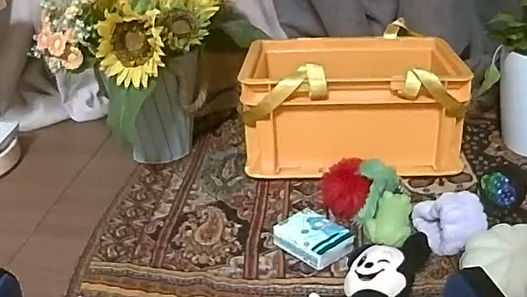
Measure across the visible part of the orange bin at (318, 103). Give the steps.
Actual span ≈ 27.8 cm
Edges: (241, 109), (467, 105)
Span in the image = sqrt((467 - 241)^2 + (109 - 105)^2) = 226 px
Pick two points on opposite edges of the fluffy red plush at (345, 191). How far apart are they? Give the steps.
Actual span ≈ 6.4 cm
Edges: (335, 162), (354, 215)
Span in the image = sqrt((354 - 335)^2 + (215 - 162)^2) = 56 px
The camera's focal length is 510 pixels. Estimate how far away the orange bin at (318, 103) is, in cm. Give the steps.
Depth = focal length * actual span / span in the image = 510 * 27.8 / 226 = 62.7 cm
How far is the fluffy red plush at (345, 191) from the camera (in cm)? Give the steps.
Depth = focal length * actual span / span in the image = 510 * 6.4 / 56 = 58.3 cm
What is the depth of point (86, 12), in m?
0.607
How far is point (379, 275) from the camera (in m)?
0.412
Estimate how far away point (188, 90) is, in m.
0.695
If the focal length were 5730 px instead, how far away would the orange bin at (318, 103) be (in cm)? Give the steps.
Depth = focal length * actual span / span in the image = 5730 * 27.8 / 226 = 704.8 cm
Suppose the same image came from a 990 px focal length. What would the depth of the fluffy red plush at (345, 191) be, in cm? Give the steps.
Depth = focal length * actual span / span in the image = 990 * 6.4 / 56 = 113.1 cm
